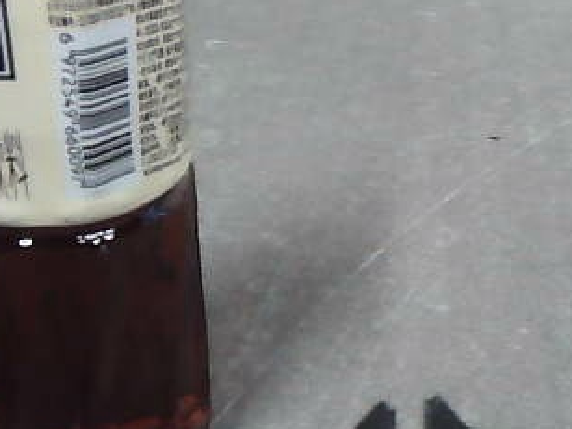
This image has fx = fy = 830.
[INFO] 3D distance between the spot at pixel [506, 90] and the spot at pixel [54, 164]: 360mm
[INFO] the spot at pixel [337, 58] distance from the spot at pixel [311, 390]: 282mm
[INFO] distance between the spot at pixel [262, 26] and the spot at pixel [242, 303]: 280mm
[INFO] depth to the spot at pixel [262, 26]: 554mm
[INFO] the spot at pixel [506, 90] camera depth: 489mm
